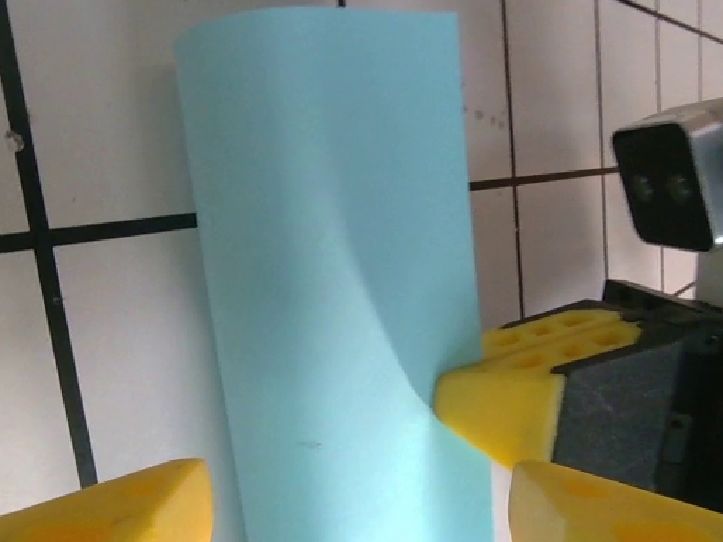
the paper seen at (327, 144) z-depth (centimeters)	13.5
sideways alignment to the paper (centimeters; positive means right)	-0.8
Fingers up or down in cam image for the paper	up
